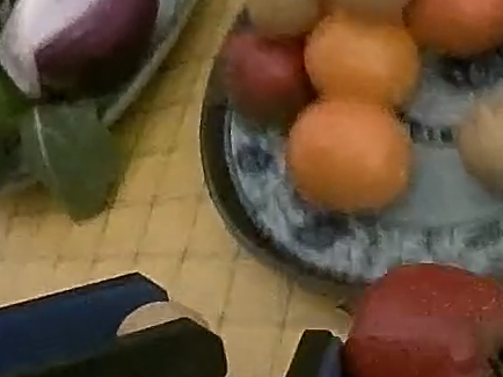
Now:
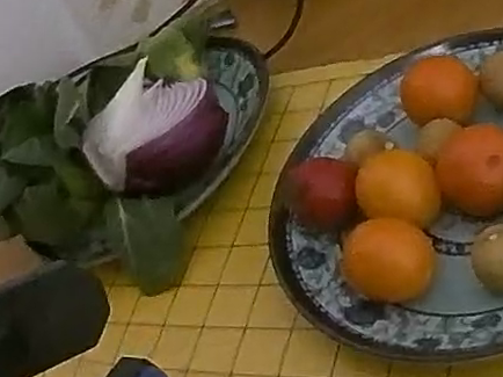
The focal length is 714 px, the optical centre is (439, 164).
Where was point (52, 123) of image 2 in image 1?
out of view
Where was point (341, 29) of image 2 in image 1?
out of view
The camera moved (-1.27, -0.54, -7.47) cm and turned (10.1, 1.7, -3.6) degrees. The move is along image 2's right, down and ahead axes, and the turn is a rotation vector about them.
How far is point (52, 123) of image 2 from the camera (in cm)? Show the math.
Match in image 1: out of view, so can't triangulate
Depth ≈ 31.9 cm
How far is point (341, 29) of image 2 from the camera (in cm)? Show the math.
Match in image 1: out of view, so can't triangulate
Depth ≈ 43.7 cm
